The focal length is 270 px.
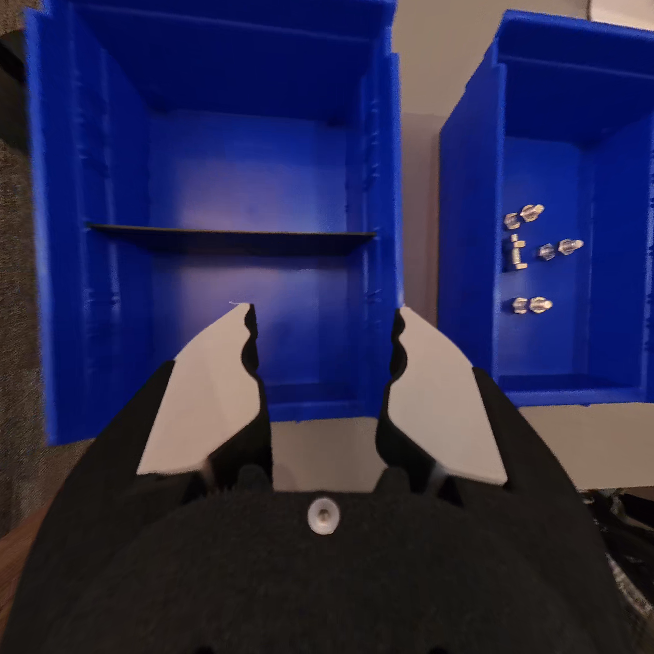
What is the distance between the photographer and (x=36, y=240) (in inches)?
6.08

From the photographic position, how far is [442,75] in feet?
0.947

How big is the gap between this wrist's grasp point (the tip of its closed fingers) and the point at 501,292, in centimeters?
25.3

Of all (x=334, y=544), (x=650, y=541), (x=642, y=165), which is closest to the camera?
(x=334, y=544)

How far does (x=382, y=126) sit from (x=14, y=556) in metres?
0.593

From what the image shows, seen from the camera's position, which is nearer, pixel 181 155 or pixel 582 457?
pixel 181 155

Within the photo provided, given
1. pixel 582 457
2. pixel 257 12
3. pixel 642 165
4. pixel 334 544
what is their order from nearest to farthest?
pixel 334 544, pixel 257 12, pixel 642 165, pixel 582 457

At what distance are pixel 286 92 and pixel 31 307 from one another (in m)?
1.169

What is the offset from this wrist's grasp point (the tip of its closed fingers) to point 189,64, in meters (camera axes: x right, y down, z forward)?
(-0.105, -0.193, 0.068)

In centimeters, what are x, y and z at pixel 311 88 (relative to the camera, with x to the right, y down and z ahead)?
(-1.3, -20.3, 23.4)

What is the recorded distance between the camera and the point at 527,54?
212 millimetres

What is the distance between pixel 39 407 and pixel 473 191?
1.349 meters

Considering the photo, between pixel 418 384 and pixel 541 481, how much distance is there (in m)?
0.034

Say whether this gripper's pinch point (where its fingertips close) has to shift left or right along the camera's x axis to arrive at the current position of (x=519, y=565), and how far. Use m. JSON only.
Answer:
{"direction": "right", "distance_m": 0.032}

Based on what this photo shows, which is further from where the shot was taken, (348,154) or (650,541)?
(650,541)

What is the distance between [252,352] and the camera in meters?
0.105

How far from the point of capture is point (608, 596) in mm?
44

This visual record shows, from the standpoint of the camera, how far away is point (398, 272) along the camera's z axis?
0.182 meters

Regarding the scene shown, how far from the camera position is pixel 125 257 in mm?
218

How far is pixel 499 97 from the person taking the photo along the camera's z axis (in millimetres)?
190

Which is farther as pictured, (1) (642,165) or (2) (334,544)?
(1) (642,165)

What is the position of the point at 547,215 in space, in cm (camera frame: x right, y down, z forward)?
(24.7, -12.5, 30.8)

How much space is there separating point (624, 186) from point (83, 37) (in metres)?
0.483

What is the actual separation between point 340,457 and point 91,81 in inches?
14.42

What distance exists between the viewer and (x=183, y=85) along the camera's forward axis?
0.755 feet

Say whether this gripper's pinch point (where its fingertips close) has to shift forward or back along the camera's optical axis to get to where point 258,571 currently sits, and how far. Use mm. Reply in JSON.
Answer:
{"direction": "back", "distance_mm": 101}

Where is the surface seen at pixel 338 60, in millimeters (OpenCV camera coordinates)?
(9, -204, 210)
